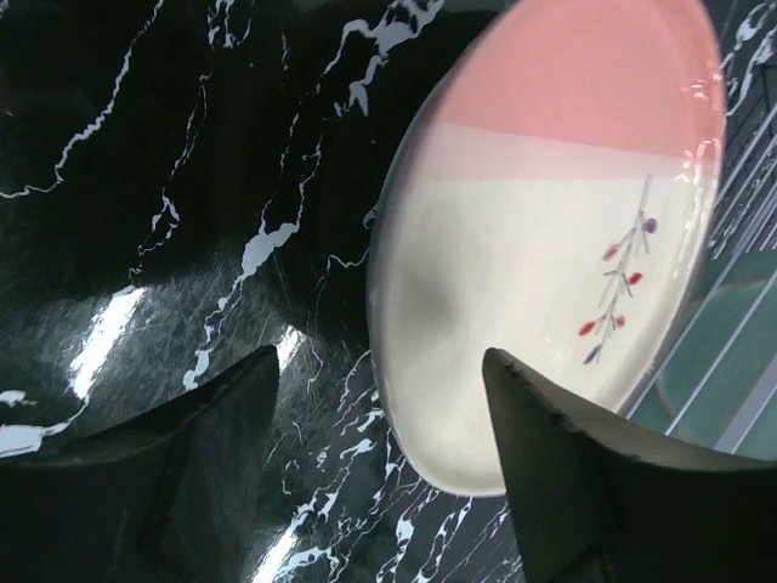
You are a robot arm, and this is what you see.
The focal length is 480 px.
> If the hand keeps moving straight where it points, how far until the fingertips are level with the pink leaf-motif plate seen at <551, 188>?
about 5.5cm
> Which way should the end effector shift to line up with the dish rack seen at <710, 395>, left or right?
right
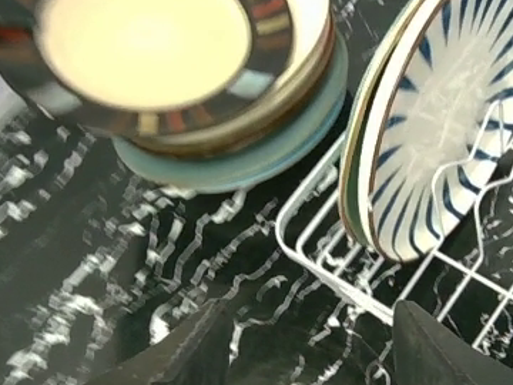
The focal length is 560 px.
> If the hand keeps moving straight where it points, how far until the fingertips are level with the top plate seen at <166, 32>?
about 33.8cm
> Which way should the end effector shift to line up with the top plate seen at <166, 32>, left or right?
left
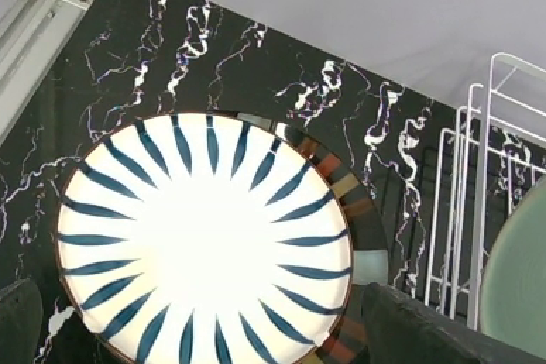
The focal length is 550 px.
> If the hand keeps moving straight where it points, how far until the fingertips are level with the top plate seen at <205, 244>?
about 15.4cm
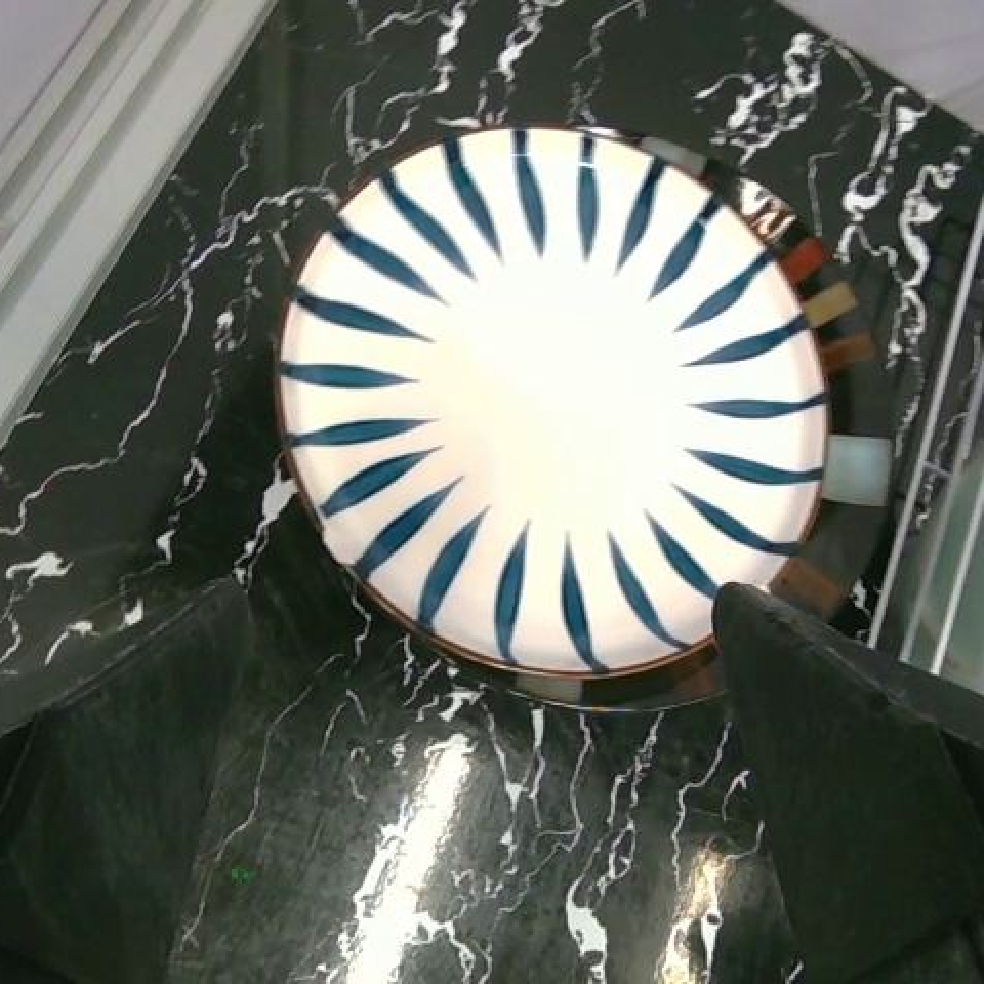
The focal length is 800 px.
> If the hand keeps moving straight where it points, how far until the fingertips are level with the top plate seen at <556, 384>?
about 14.0cm
